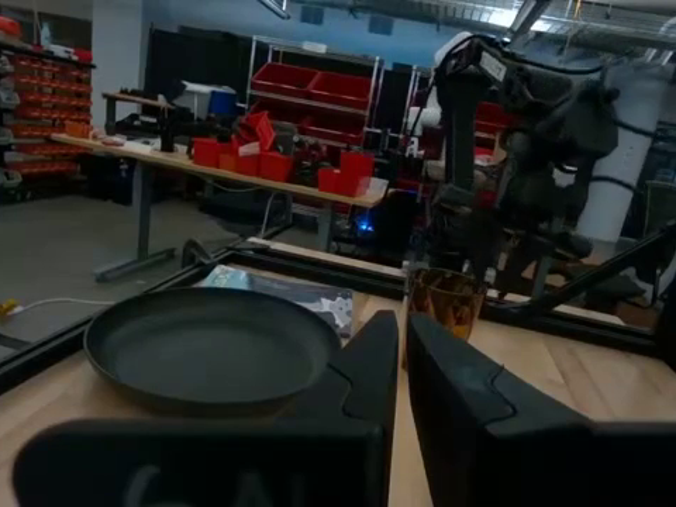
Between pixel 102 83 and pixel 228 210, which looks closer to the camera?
pixel 228 210

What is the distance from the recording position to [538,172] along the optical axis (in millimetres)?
483

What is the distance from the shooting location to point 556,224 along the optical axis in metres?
0.47

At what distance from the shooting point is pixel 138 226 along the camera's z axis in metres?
3.18

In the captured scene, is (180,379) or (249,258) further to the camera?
(249,258)

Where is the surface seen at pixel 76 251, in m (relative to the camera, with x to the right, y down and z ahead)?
(-1.805, -0.013, 3.260)

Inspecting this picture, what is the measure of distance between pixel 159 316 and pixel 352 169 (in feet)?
6.46

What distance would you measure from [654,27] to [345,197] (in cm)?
418.2

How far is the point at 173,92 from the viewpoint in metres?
4.94

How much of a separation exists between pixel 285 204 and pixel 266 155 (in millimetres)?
1082

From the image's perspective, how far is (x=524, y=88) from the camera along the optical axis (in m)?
0.52

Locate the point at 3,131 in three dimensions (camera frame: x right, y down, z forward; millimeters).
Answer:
(-2762, -1007, 3933)

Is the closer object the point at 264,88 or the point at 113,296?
the point at 113,296

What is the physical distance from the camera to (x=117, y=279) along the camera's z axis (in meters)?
2.93

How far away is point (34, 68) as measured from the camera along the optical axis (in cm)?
411.1

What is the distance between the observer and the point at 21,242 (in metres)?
3.23

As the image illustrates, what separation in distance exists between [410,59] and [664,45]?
2596mm

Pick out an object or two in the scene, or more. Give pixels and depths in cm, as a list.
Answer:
- plate [213,347]: 51.0 cm
